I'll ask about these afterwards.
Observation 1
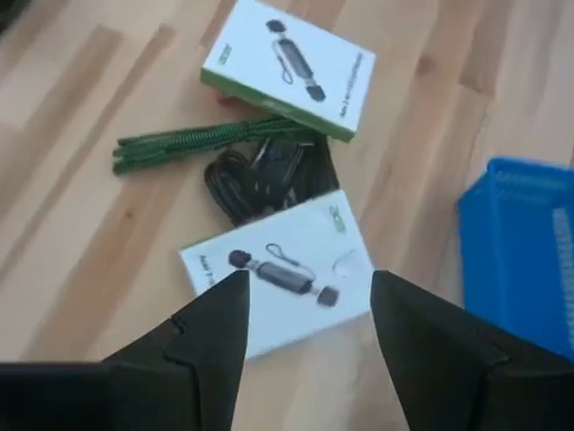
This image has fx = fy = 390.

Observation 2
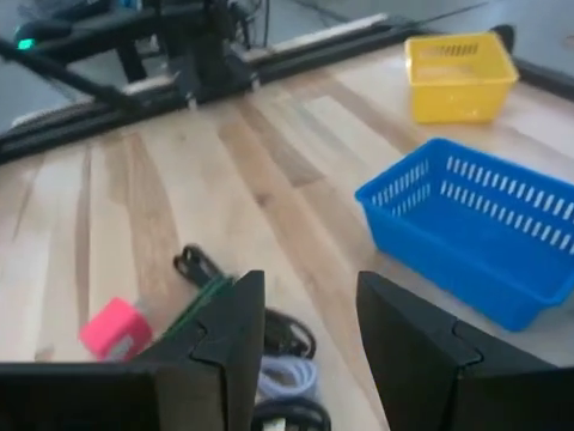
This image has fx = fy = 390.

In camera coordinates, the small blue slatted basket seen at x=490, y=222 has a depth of 344 mm.
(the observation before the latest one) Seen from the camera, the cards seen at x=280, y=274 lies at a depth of 253 mm.
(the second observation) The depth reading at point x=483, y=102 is 451 mm.
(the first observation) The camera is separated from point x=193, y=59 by 328 mm.
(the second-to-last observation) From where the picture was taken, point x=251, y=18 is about 292 mm away.
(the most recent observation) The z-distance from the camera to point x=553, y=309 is 279 mm.
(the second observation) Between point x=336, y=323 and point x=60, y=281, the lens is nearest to point x=336, y=323.
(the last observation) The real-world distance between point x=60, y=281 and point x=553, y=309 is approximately 417 mm.
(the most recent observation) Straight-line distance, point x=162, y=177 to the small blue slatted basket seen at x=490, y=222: 364 mm.
